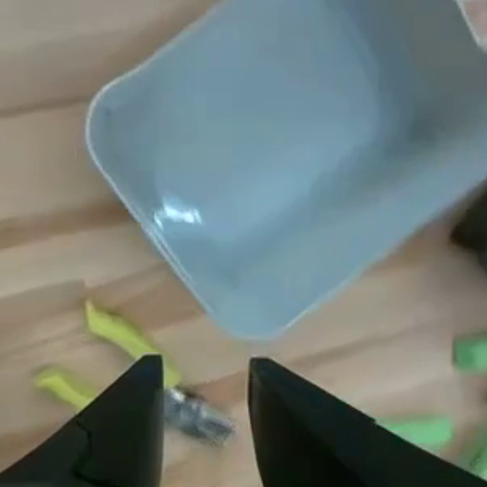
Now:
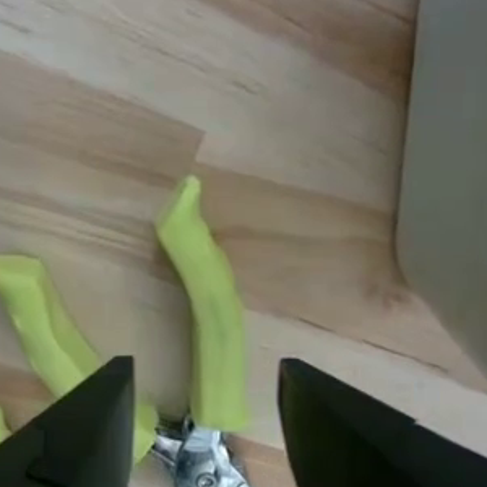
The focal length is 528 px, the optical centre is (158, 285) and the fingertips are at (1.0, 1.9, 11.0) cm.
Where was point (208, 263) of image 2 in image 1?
[116, 326]
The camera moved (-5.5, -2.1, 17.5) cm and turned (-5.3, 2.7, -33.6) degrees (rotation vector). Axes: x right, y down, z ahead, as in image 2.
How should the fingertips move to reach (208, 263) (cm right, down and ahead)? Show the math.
Same point in image 1: (116, 326)
Lens distortion: small
With the camera's turn undone = (116, 326) rotated by (5.3, -2.7, 33.6) degrees = (90, 243)
Shift in x = 90 - 208 = -118 px
Pixels from centre = 90 - 158 = -68 px
Depth = (focal length · move right - pixels from centre · move ahead) / shift = (528 · (-5.5) - (-68) · 17.5) / (-118) = (-2904 - (-1190)) / (-118) = -1714 / (-118) = 14.5 cm
Right of the camera = (x - centre x) · depth / focal length = (208 - 158) · 14.5 / 528 = 1.4 cm
Down from the camera = (y - centre y) · depth / focal length = (263 - 285) · 14.5 / 528 = -0.6 cm
From the fingertips = (right, down, depth) - fingertips = (1.4, -0.6, 14.5) - (1.0, 1.9, 11.0) = (0.4, -2.5, 3.5) cm
Between the fingers? no
